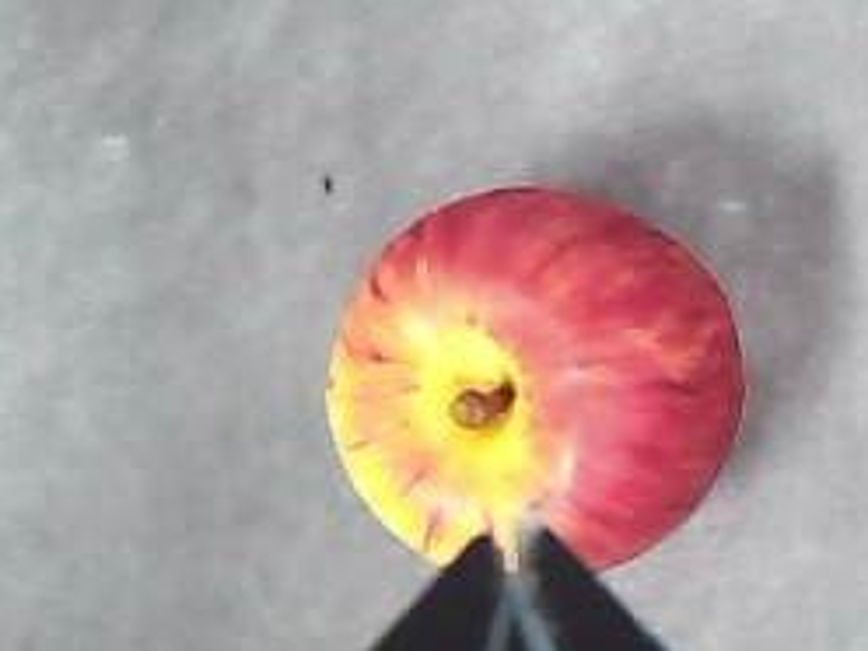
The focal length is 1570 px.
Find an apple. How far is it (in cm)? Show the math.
Position in the image: (537, 362)
Opposite edges: (330, 376), (743, 376)
Size in the image = 743 - 330 = 413 px
Actual size ≈ 7.5 cm
Distance from the camera = focal length * actual size / size in the image = 1570 * 7.5 / 413 = 28.5 cm
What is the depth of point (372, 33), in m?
0.375
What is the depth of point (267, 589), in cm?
37.0
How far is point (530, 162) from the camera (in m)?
0.348
